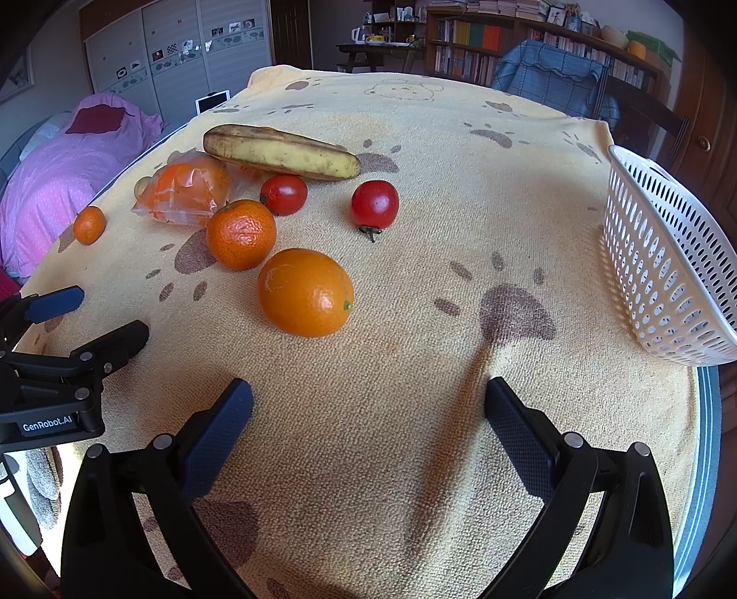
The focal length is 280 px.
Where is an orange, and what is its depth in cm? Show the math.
Location: (305, 292)
Edges: (257, 285), (353, 301)
Span in pixels = √((353 − 257)² + (301 − 285)²) = 97 px
Actual span ≈ 3.9 cm
Depth = focal length × actual span / span in pixels = 280 × 3.9 / 97 = 11.3 cm
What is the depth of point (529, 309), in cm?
13.0
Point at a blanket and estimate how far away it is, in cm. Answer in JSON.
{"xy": [367, 477], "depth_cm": 8.9}
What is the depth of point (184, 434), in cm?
6.6
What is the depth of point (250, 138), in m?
0.136
